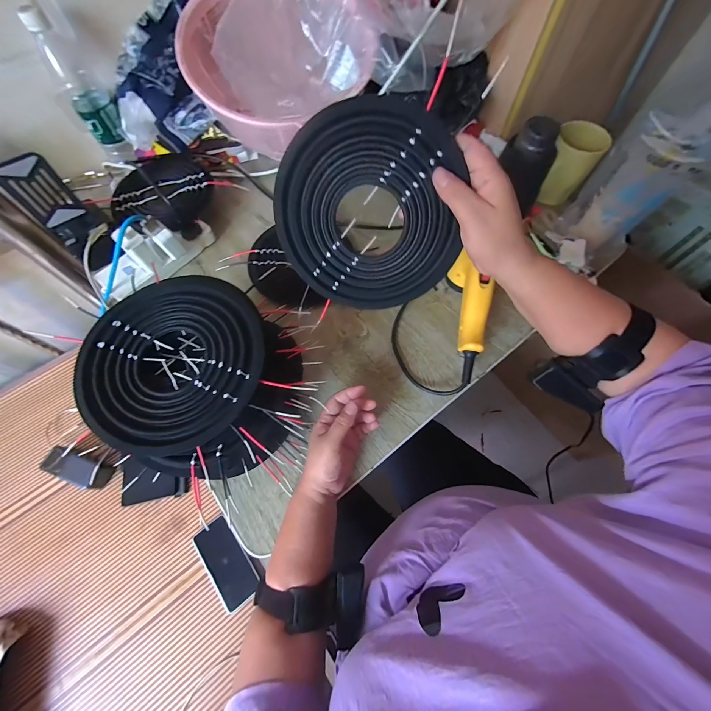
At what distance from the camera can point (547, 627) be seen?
18.2 centimetres

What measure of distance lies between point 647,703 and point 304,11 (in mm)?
866

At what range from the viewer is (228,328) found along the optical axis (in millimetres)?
320

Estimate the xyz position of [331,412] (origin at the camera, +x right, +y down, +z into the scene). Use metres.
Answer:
(-0.030, 0.070, 0.375)

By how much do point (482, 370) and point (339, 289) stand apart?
0.841 feet

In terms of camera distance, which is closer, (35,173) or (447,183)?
(447,183)

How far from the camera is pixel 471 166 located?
0.815ft

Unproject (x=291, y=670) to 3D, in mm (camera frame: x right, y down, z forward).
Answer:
(-56, 275, 264)

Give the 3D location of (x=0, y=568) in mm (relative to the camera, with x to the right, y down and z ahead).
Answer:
(-738, 444, 629)

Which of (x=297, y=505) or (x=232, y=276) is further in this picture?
(x=232, y=276)

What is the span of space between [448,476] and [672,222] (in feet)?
4.26

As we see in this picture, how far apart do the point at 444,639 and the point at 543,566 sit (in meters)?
0.09

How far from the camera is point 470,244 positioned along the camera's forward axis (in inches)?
10.32

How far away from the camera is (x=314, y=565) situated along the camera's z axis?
0.32 meters

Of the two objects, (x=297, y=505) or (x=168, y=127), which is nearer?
(x=297, y=505)

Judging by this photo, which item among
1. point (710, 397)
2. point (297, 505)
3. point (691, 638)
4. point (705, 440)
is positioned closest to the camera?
point (691, 638)

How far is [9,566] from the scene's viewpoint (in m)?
0.63

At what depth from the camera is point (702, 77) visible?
0.84 metres

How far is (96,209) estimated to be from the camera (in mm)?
549

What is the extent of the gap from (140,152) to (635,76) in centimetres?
92.7

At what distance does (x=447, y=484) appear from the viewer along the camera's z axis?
481 mm

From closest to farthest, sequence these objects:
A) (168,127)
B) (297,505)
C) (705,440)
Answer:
(705,440)
(297,505)
(168,127)

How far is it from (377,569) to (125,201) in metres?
0.71
